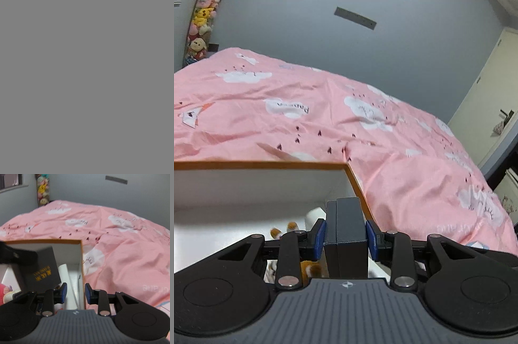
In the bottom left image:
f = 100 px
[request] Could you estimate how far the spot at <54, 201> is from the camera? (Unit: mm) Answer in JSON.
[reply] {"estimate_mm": 1067}
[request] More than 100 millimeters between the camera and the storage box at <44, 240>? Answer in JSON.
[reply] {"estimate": true}
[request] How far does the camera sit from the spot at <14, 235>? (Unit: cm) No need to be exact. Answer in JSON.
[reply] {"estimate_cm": 43}
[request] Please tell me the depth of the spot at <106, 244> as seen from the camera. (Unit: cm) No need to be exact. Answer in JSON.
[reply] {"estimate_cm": 38}
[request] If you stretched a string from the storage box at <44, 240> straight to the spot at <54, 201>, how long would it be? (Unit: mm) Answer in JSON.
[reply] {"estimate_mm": 1094}
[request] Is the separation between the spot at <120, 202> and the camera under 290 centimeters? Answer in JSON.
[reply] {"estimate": true}
